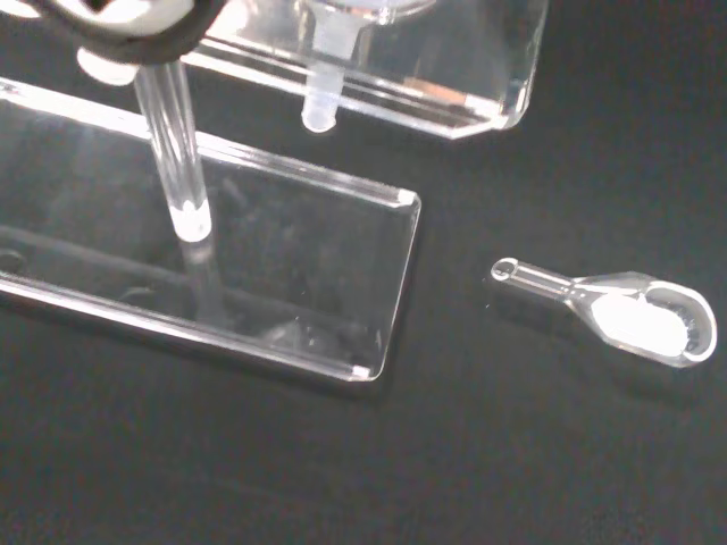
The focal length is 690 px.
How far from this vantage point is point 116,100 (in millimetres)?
339

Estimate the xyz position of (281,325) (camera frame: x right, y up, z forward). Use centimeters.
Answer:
(-3.8, -2.3, 30.7)

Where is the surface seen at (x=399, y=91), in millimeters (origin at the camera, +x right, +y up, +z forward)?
(7, 37, 142)

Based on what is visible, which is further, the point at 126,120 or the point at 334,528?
the point at 126,120

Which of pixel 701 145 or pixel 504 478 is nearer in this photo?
pixel 504 478

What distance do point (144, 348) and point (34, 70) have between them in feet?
0.50

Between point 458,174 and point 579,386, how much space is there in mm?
118

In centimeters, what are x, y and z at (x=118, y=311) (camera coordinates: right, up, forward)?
(-10.7, -1.6, 30.0)

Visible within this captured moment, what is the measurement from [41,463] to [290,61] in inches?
8.27

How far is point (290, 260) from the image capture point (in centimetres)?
31.9

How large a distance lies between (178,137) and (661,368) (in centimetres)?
23.7

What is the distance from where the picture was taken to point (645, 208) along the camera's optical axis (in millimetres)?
356

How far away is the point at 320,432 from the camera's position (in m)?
0.29

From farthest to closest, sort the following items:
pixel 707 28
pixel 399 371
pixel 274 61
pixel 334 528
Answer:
1. pixel 707 28
2. pixel 399 371
3. pixel 334 528
4. pixel 274 61

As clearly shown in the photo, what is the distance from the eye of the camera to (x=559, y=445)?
1.001 ft

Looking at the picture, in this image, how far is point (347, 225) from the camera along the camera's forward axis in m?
0.33

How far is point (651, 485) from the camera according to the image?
30.4 cm

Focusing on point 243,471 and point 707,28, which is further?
point 707,28

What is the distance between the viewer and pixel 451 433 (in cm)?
30.1

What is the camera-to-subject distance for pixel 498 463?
0.980ft

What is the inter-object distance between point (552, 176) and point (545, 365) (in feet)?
0.33

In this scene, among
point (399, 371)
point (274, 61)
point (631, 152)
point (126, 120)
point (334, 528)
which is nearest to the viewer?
point (274, 61)

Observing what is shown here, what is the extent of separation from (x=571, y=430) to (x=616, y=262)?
0.289 feet
